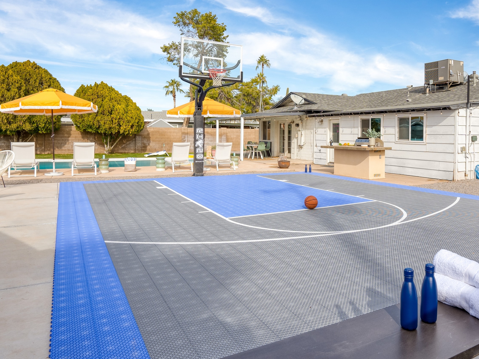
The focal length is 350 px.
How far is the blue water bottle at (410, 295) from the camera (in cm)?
177.6
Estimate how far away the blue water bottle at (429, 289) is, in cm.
184.8
